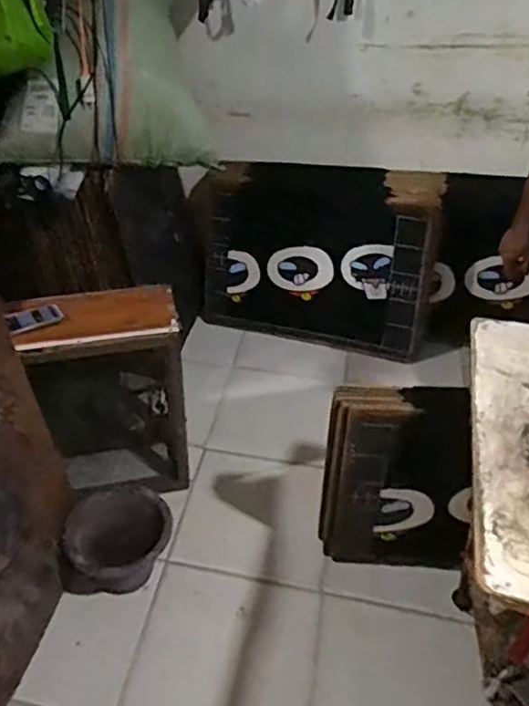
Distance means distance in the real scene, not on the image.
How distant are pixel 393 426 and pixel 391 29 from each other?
1.429 metres

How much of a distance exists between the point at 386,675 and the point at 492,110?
1.779 m

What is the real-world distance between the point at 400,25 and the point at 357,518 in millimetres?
1604

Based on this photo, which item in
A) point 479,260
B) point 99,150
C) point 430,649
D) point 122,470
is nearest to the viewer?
point 430,649

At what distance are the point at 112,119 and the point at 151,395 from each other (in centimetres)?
86.9

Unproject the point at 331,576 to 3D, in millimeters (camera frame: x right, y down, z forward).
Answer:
(163, 556, 1759)

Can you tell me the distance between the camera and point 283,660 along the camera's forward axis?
5.264 ft

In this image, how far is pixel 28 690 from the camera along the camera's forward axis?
1.539 m

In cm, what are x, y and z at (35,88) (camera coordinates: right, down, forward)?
(-63.3, -73.0, 166.9)

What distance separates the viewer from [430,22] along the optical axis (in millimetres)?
2142

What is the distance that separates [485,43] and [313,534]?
167.8 cm

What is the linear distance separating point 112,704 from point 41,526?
42.5cm

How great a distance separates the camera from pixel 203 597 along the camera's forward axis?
5.614 ft

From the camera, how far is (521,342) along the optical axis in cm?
127.7

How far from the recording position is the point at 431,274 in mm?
2448

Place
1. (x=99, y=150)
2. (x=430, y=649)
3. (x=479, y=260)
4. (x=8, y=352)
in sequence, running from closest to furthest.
(x=8, y=352), (x=430, y=649), (x=99, y=150), (x=479, y=260)

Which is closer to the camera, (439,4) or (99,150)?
(99,150)

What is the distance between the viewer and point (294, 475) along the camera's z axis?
195.7cm

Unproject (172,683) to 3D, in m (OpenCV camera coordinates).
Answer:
(-0.215, 0.745, 1.578)

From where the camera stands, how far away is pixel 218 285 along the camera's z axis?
2547mm

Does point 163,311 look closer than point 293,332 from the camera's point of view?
Yes

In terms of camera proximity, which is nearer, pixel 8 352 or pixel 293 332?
pixel 8 352

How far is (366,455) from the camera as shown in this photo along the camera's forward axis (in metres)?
1.530
